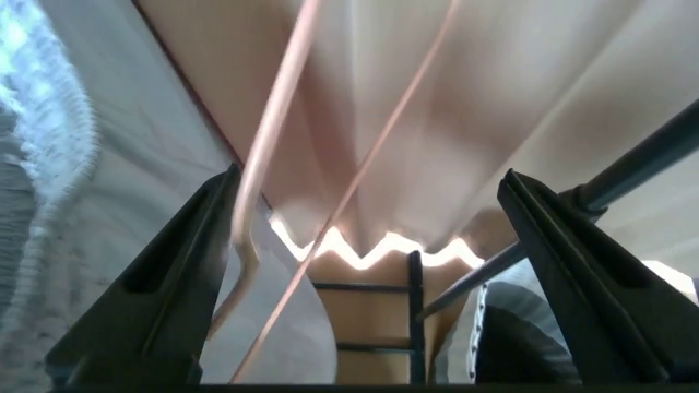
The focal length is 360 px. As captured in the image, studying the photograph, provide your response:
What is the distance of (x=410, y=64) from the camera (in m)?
0.361

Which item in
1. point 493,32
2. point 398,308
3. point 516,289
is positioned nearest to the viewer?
point 493,32

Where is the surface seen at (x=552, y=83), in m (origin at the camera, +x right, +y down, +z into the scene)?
(0.226, -0.126, 0.386)

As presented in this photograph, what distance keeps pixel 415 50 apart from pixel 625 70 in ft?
0.779

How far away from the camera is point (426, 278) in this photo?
0.999 metres

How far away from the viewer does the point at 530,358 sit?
33.25 inches

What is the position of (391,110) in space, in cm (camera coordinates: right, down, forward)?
(5.5, -10.6, 43.6)

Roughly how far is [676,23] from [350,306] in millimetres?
853

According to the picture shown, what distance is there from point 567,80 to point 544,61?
0.169ft

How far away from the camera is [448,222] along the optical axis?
81.4 centimetres

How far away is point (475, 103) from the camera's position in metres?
0.413

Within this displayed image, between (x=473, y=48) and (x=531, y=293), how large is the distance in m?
0.569

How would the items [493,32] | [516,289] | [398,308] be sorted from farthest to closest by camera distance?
1. [398,308]
2. [516,289]
3. [493,32]

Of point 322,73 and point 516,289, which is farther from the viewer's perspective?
point 516,289

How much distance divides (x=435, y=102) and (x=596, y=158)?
336 millimetres

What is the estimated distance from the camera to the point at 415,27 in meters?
0.319

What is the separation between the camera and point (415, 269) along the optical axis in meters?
1.009

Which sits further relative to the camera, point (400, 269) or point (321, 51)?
point (400, 269)

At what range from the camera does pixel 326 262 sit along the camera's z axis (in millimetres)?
1015

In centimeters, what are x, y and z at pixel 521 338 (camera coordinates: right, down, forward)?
(42.4, 34.5, 85.0)

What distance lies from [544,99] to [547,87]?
22 millimetres

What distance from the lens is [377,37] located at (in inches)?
13.00

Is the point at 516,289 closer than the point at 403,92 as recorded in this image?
No
